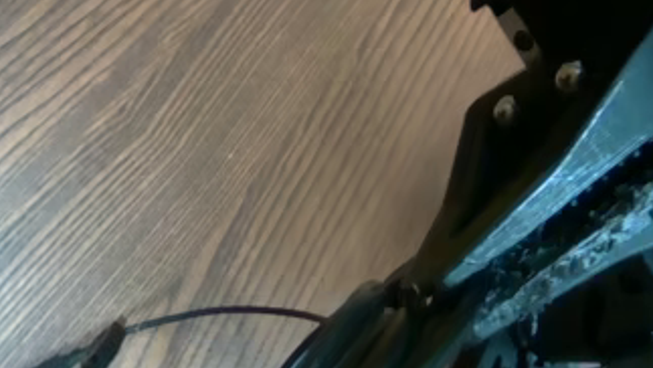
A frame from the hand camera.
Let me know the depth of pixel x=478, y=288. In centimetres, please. It's 13.3cm away.
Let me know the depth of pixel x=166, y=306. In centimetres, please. It's 37.0cm away.
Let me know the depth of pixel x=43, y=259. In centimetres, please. It's 33.7cm away.
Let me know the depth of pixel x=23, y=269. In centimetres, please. It's 32.9cm away.
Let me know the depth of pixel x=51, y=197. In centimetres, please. It's 34.7cm away.
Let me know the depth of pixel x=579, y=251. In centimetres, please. It's 13.3cm away.
